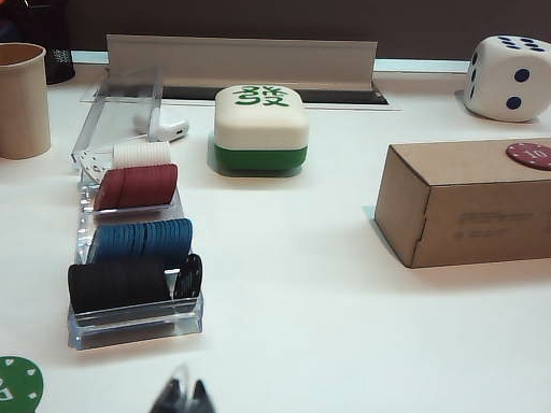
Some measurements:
- Should an alarm that triggers when the dark red chip seen at column 535, row 155 is left of the gripper in the camera view stay silent?
- Yes.
- If the dark red chip seen at column 535, row 155 and the paper cup swapped places, which one would move leftward in the picture, the paper cup or the dark red chip seen at column 535, row 155?
- The dark red chip.
